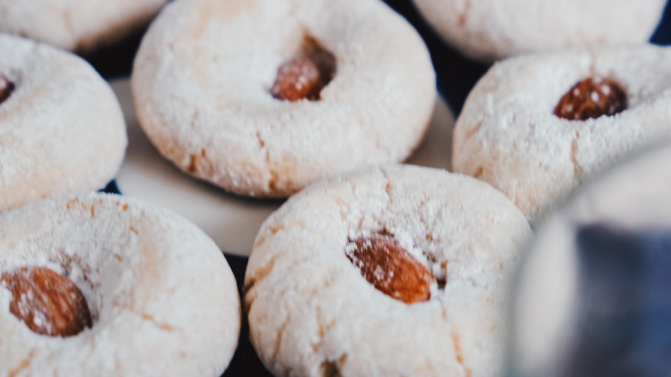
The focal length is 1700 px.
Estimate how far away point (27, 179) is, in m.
0.299
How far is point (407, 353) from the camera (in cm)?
26.6
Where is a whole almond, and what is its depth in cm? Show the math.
Pixel: (391, 269)
Edge pixels: (349, 240), (430, 295)
Size in the image = √((430 - 349)² + (295 - 240)²) = 98 px
Real size ≈ 1.6 cm
Depth = focal length · real size / size in the image = 1700 · 1.6 / 98 = 27.8 cm
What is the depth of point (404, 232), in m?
0.289
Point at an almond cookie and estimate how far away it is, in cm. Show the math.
Pixel: (281, 81)
Edge pixels: (133, 81), (434, 83)
Size in the image = √((434 - 133)² + (83 - 81)²) = 301 px
Real size ≈ 5.7 cm
Depth = focal length · real size / size in the image = 1700 · 5.7 / 301 = 32.2 cm
